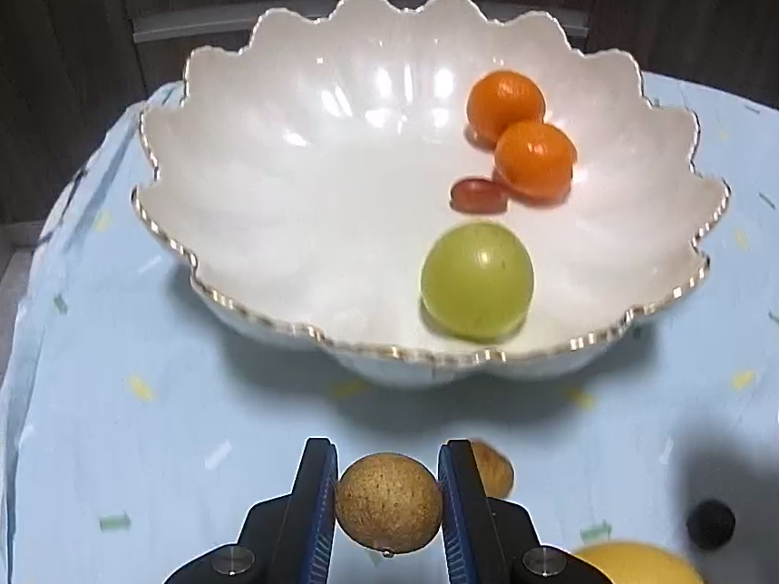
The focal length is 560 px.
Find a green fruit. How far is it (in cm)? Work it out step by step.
Position in the image: (476, 282)
Edge pixels: (421, 281), (533, 281)
Apparent size = 533 - 421 = 112 px
Actual size ≈ 4.6 cm
Distance = focal length * actual size / apparent size = 560 * 4.6 / 112 = 23.0 cm
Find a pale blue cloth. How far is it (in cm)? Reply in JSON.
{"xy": [139, 429], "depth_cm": 21.6}
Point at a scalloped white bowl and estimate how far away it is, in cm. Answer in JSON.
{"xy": [310, 155], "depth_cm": 31.5}
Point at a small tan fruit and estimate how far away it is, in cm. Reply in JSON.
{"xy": [385, 499], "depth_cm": 10.7}
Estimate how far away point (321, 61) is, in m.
0.322
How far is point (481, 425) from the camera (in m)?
0.226
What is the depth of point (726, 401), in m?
0.231
